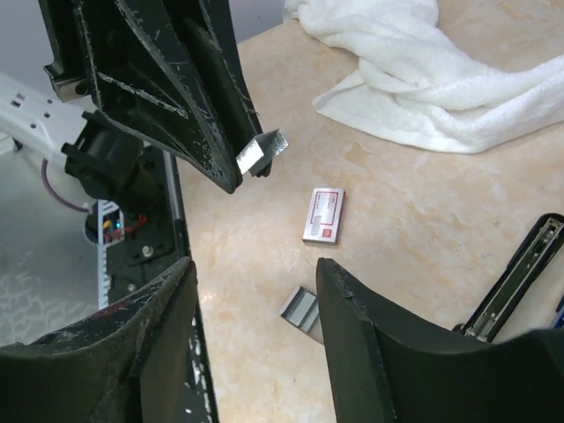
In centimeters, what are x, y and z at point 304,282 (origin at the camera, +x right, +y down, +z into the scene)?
(2.5, 7.9, 42.7)

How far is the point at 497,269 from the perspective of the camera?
1.242 ft

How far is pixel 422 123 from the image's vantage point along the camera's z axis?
0.47 meters

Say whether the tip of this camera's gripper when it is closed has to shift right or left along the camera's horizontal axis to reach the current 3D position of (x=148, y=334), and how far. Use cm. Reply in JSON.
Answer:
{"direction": "left", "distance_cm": 2.0}

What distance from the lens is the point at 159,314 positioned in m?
0.09

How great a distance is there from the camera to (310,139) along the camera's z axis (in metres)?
0.52

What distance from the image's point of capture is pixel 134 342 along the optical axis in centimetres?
7.4

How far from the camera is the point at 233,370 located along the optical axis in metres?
0.40

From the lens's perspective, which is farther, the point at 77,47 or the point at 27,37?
the point at 27,37

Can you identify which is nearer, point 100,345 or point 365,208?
point 100,345

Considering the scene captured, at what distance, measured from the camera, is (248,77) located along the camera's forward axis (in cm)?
61.8

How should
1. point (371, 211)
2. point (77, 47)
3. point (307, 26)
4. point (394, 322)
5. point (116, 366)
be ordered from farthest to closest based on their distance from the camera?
point (307, 26) → point (371, 211) → point (77, 47) → point (394, 322) → point (116, 366)

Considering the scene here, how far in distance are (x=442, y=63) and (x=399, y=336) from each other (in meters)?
0.46

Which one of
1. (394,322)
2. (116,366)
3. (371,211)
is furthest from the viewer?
(371,211)

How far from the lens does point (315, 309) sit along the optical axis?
0.40 m

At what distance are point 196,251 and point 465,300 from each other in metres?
0.31

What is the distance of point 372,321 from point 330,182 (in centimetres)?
40.2

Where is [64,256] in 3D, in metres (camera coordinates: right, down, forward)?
(-0.315, 0.065, 0.538)

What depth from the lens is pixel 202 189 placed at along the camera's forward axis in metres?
0.53

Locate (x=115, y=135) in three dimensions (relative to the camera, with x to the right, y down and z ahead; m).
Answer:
(-0.194, -0.088, 0.435)

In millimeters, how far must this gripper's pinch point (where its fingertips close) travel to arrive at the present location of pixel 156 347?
68

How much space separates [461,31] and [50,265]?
0.67 m

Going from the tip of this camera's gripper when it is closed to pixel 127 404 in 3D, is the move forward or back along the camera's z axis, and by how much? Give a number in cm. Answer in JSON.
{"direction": "back", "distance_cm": 8.2}

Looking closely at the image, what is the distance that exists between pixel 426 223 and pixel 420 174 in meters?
0.06

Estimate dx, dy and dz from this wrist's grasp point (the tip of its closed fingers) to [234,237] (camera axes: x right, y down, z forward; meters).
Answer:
(-0.050, 0.011, 0.331)

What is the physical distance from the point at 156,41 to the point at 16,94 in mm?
348

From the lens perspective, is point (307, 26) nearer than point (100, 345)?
No
